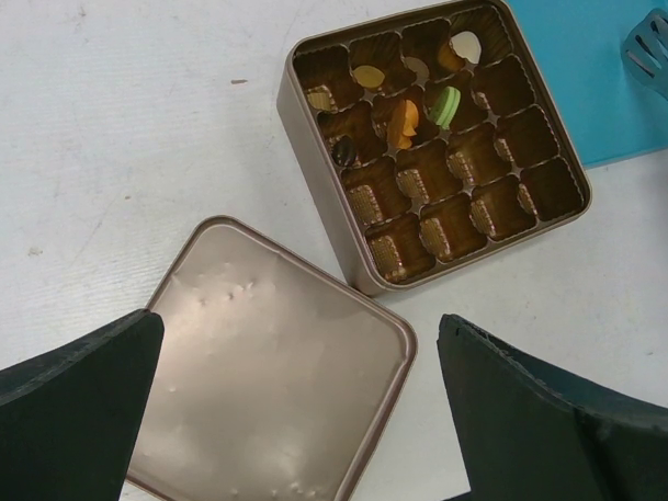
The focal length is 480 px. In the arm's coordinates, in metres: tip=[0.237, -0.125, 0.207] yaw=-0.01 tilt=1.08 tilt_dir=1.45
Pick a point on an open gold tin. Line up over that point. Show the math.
Open gold tin: pixel (566, 204)
Where the gripper would land: (252, 340)
Error right in the image ≈ 0.230 m
Error up in the image ≈ 0.102 m
Image right, in the arm's axes = (cos(yaw), sin(yaw)) = (cos(-0.01), sin(-0.01)) = (1.000, -0.010)
Image up, in the arm's axes = (-sin(yaw), cos(yaw)) = (0.010, 1.000)
Move = error right × image right + error up × image up = 0.230 × (1.000, -0.010) + 0.102 × (0.010, 1.000) = (0.231, 0.100) m
Target = tip + move = (0.237, -0.125) + (0.231, 0.100) = (0.468, -0.025) m
Length of the move = √(0.231² + 0.100²) = 0.252 m
Lined up before moving (within 0.02 m)? 0.252 ≥ 0.02, so no
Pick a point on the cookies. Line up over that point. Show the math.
Cookies: pixel (405, 118)
Where the gripper would land: (252, 340)
Error right in the image ≈ 0.101 m
Error up in the image ≈ 0.157 m
Image right, in the arm's axes = (cos(yaw), sin(yaw)) = (cos(-0.01), sin(-0.01)) = (1.000, -0.010)
Image up, in the arm's axes = (-sin(yaw), cos(yaw)) = (0.010, 1.000)
Move = error right × image right + error up × image up = 0.101 × (1.000, -0.010) + 0.157 × (0.010, 1.000) = (0.103, 0.156) m
Target = tip + move = (0.237, -0.125) + (0.103, 0.156) = (0.340, 0.031) m
Length of the move = √(0.103² + 0.156²) = 0.187 m
Lined up before moving (within 0.02 m)? 0.187 ≥ 0.02, so no
